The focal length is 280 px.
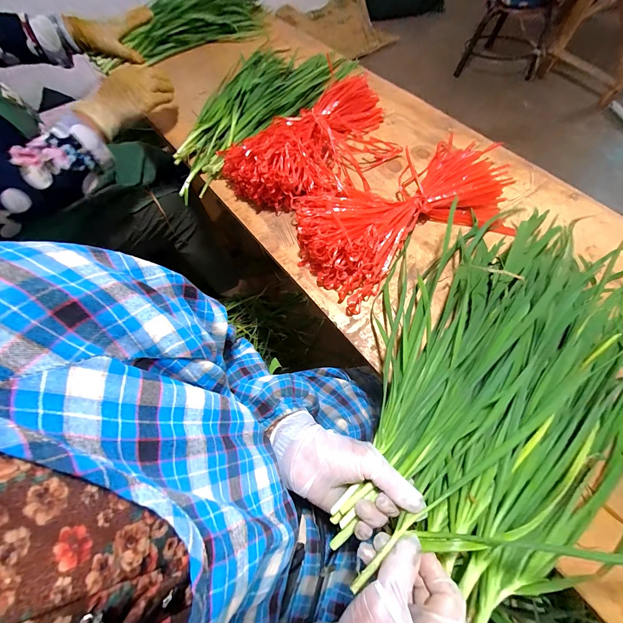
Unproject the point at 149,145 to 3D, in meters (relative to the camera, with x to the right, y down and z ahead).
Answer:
(-0.519, -0.530, 0.887)

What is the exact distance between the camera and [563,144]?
1537mm

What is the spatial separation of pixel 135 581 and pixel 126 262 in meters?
0.191

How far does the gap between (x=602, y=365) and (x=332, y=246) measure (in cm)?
36.1

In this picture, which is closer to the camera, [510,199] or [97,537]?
[97,537]

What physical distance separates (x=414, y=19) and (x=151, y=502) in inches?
98.64

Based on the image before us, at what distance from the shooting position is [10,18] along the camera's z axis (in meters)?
0.550

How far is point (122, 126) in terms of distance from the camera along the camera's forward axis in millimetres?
518

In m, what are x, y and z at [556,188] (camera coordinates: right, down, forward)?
(0.416, -0.209, 0.472)

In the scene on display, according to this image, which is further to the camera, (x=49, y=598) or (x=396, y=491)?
(x=396, y=491)

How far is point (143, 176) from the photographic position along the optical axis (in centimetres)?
79.9

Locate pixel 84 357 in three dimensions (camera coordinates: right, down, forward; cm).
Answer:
(-11.6, 2.4, 14.2)

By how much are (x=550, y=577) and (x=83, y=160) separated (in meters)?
0.855

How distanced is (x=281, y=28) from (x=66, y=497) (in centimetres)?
104.9

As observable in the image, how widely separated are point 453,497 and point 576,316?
271 mm

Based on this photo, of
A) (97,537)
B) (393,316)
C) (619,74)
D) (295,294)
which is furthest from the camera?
(619,74)

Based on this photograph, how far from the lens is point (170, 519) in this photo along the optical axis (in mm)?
128

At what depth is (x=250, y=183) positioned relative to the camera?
1.483ft

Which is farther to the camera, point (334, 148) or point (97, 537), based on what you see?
point (334, 148)

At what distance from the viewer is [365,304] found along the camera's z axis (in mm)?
408

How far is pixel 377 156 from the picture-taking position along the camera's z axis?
0.524 m

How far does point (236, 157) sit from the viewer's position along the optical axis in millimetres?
463

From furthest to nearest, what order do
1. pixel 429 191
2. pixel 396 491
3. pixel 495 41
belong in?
1. pixel 495 41
2. pixel 429 191
3. pixel 396 491
